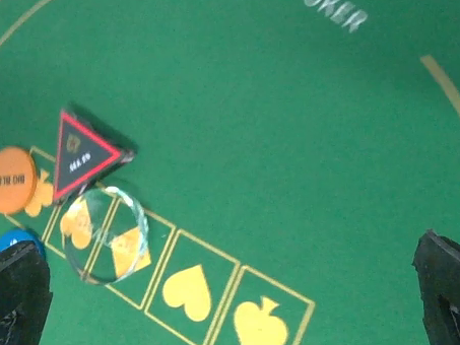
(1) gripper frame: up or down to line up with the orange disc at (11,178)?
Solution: down
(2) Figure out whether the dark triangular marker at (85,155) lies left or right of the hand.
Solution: left
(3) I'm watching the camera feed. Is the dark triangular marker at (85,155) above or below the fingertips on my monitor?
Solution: above
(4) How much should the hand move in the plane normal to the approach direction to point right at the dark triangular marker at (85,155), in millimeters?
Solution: 97 mm to the left; 63 mm down
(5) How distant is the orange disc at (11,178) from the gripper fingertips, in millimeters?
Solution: approximately 256 mm
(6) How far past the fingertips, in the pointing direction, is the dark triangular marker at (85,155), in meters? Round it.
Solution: approximately 0.16 m
